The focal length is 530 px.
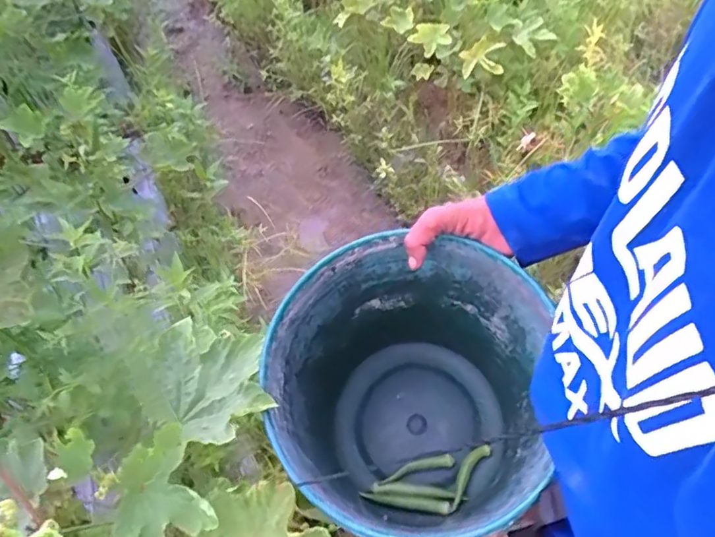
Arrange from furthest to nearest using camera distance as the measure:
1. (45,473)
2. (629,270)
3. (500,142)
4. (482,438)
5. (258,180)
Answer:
(258,180)
(500,142)
(482,438)
(45,473)
(629,270)

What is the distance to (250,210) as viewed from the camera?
1849mm

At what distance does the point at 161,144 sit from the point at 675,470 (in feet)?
4.240

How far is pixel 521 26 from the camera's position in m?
1.460

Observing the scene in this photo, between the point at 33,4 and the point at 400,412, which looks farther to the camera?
the point at 33,4

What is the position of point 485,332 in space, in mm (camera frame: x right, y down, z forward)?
(166, 83, 685)

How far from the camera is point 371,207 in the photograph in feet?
5.635

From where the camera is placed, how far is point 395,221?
5.417 feet

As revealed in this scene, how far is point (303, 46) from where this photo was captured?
1.894m

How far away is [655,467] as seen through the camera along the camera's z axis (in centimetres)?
23.8

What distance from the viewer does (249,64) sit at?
228.4 centimetres

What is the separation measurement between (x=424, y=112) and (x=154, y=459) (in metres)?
1.667

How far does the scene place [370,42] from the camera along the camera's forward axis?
5.906 feet

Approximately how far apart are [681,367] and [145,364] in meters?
0.441

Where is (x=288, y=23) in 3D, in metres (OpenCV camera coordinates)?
(-0.260, -0.919, 1.980)

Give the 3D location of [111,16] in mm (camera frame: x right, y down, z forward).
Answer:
(-975, -997, 2094)

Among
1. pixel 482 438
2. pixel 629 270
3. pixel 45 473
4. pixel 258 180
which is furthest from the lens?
pixel 258 180

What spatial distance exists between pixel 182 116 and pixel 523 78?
1.003 m

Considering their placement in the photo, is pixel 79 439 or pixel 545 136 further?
pixel 545 136

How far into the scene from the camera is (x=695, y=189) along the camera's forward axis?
0.709 feet

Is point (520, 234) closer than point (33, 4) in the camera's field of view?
Yes

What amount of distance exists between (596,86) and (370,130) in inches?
26.63

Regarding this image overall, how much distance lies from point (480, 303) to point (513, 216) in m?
0.158
